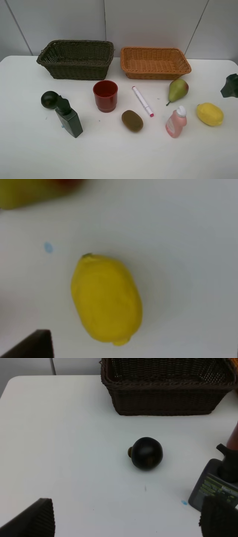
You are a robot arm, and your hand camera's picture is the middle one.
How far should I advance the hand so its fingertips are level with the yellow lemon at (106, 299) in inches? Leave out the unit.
4.0
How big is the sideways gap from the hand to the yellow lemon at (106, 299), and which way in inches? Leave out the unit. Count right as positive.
-1.2
